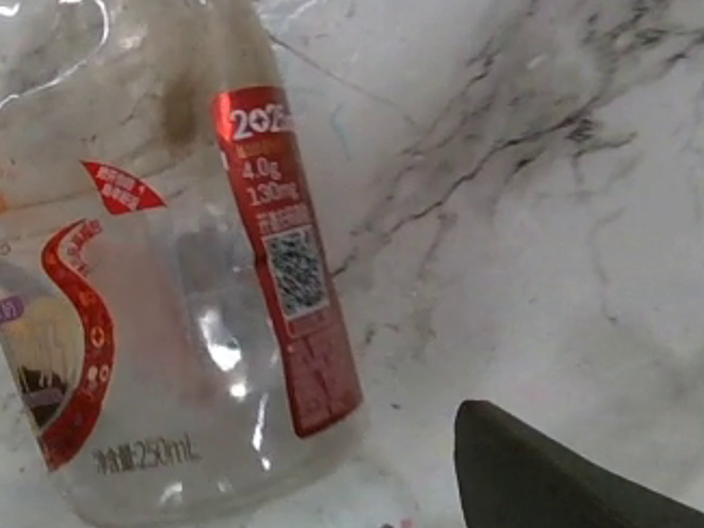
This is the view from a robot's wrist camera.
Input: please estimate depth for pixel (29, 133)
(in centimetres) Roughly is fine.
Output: 14 cm
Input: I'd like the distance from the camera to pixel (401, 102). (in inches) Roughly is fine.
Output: 7 in
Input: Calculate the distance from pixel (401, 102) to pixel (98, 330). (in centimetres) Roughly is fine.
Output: 9 cm
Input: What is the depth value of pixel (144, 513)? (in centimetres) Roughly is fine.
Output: 13 cm
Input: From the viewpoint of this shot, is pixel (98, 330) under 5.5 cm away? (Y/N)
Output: N
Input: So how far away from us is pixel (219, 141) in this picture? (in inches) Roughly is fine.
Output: 5 in
